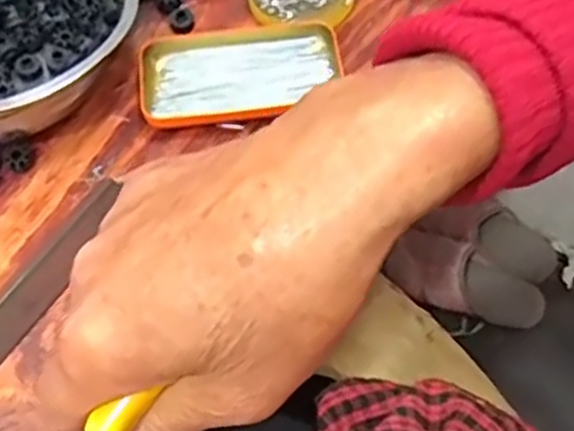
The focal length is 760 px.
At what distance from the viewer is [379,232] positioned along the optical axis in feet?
0.60

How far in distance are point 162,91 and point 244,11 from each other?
0.11m

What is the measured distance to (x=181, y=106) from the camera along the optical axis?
557 mm

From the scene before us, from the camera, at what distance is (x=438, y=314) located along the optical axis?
4.331ft

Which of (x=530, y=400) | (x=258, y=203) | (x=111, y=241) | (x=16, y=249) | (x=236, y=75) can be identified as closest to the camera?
(x=258, y=203)

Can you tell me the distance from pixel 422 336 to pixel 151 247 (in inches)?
39.46

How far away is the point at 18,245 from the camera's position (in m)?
0.51

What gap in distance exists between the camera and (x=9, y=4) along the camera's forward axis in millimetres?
597

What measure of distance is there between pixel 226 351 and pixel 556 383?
46.59 inches

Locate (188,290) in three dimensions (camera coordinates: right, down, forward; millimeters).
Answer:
(-25, 19, 191)

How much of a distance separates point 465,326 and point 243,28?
845mm

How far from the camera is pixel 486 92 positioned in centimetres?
18.7

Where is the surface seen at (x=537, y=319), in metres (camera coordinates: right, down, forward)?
(0.420, 0.176, 1.305)

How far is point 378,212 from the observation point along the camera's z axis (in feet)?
0.60

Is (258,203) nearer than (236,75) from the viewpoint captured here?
Yes

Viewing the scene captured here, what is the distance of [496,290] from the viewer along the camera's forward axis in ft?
4.23

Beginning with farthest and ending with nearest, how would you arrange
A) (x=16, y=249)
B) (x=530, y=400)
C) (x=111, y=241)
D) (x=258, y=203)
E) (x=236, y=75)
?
(x=530, y=400) → (x=236, y=75) → (x=16, y=249) → (x=111, y=241) → (x=258, y=203)

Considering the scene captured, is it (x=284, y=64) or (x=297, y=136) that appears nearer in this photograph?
(x=297, y=136)

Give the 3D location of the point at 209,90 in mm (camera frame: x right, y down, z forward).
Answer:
(-58, -92, 569)

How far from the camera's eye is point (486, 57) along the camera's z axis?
188mm

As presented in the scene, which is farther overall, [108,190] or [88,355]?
[108,190]

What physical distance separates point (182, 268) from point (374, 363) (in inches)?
35.15

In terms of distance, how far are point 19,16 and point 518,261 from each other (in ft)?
3.20
